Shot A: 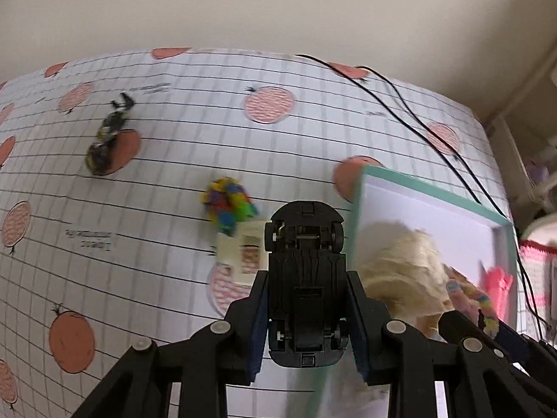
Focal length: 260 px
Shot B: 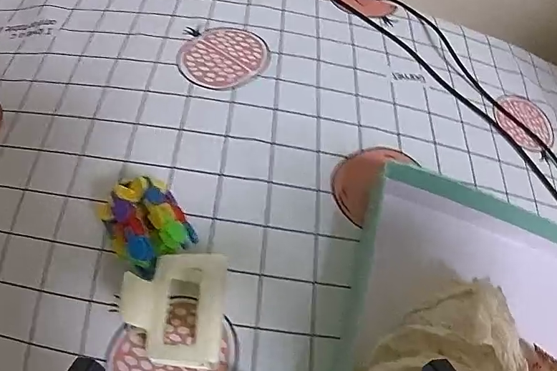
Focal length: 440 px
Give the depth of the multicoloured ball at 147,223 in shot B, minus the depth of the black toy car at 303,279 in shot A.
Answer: 10.2 centimetres
